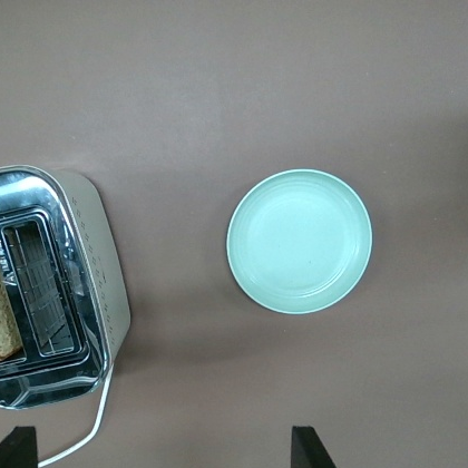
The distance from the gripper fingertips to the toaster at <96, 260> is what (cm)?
Around 33.6 centimetres to the toaster at <96, 260>.
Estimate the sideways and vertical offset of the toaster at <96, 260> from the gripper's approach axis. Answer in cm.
You'd move 9.7 centimetres to the left and 4.8 centimetres up.
